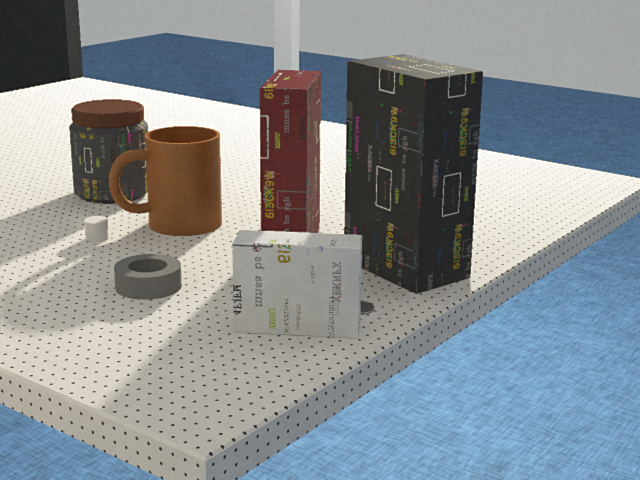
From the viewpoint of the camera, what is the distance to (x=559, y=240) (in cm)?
99.8

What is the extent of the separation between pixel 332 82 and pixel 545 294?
2937 millimetres

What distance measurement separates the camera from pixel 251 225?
1026mm

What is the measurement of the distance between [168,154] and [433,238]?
0.874 feet

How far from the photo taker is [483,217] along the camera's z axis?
105.6 cm

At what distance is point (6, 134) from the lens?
1.354 m

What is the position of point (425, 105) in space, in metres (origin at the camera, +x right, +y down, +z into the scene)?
(0.081, -0.103, 0.814)

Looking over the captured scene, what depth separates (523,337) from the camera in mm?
2610

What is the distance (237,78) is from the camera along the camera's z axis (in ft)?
18.586

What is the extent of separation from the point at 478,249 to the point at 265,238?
26.6 centimetres

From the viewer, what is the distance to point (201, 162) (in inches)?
38.49

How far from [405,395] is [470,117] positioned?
1539 millimetres

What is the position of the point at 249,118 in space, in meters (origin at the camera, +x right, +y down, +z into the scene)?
(-0.096, -0.166, 1.450)

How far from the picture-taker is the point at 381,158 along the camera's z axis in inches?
34.17

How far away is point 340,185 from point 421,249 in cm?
31.3

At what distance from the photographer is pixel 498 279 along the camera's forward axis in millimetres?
905

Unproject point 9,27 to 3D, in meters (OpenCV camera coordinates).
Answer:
(-0.887, -0.607, 3.033)

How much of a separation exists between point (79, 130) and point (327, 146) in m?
0.353
